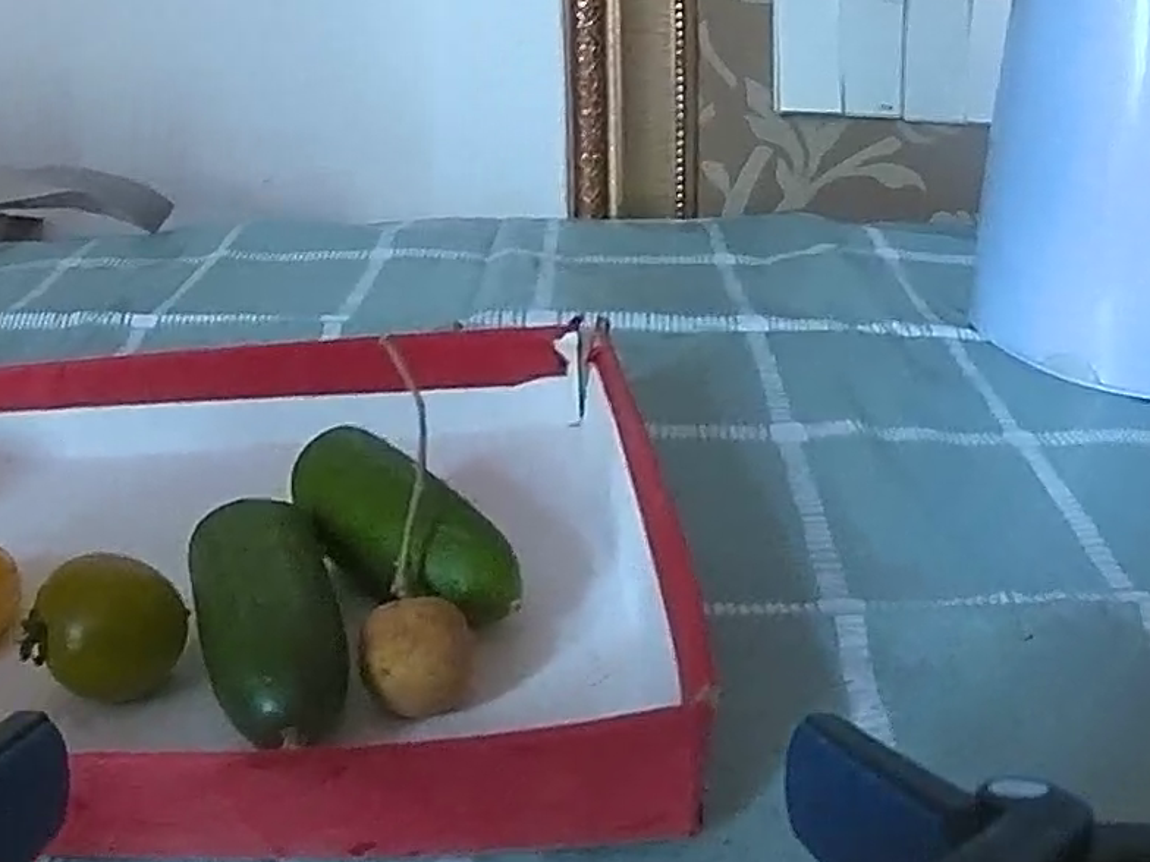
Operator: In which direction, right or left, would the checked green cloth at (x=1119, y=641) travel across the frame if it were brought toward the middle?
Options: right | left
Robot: left
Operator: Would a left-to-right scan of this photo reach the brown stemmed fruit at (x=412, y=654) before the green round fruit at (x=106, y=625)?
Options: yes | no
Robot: no
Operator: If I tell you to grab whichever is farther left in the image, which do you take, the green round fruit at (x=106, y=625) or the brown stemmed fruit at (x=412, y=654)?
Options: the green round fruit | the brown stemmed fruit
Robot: the green round fruit
